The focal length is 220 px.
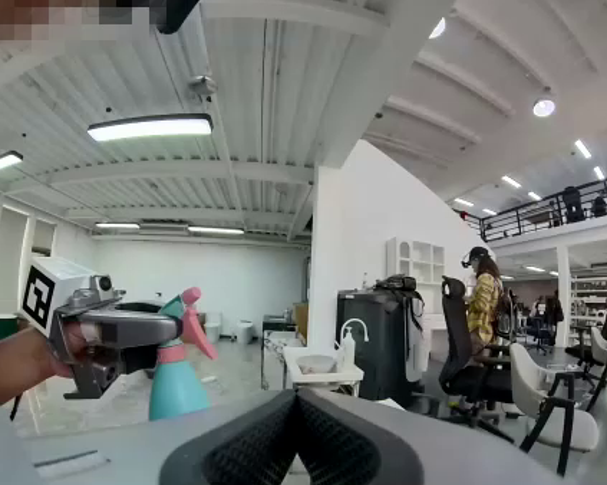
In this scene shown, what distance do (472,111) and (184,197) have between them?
784.0 centimetres

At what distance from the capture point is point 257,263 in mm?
5415

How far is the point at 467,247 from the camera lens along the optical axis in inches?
145.76

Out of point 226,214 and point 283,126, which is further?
point 226,214

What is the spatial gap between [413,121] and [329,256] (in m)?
6.245

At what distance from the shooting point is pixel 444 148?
6777mm

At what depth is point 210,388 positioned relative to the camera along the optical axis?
234.5 cm

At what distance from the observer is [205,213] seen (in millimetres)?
4252

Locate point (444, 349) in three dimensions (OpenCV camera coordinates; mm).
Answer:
(2280, 1634, 2848)

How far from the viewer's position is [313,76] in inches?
60.58

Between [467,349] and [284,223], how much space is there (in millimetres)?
3813

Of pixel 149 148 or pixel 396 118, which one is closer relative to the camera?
pixel 149 148

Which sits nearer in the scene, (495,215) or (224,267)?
(224,267)

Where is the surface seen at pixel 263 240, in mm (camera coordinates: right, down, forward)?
(-1016, -65, 5456)

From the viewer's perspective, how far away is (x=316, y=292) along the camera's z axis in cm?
213.7

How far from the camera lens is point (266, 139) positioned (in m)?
2.331

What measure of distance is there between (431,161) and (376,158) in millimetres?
5287

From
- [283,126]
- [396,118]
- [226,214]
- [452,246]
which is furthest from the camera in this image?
[396,118]

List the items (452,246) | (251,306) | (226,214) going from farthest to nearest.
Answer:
(251,306)
(226,214)
(452,246)

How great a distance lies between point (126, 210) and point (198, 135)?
3.246 m

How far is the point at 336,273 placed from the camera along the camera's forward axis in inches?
86.83

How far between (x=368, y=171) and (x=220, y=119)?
255.9 centimetres

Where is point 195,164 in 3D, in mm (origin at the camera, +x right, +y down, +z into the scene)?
(-1388, -1056, 2645)
